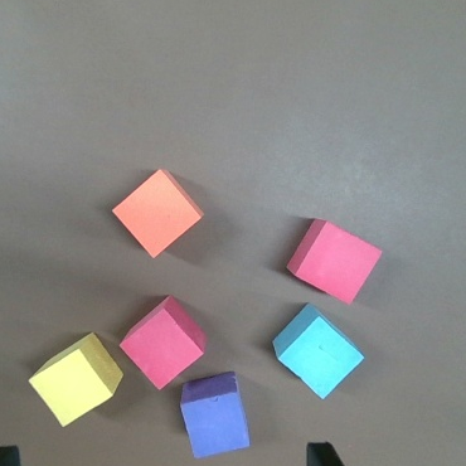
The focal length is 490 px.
If a cloth is pulled across the picture starting from the left edge, which gets covered first: the pink block at (166, 340) or the yellow block at (77, 378)?

the yellow block

To make the purple block at (212, 406)'s bounding box enclose the yellow block at (77, 378) as well, do you extend it on the left or right side?

left

From the camera's view, which side of the purple block at (212, 406) should I push, right or left, to slide it away from the light blue block at (321, 355)?

right

To drag a cursor across this photo from the pink block at (166, 340) to the light blue block at (321, 355), which way would you move the mouse, right or left?

right

Scanning upward from the bottom edge of the image, which of the yellow block at (77, 378) or the orange block at (159, 210) do you hit last?

the orange block

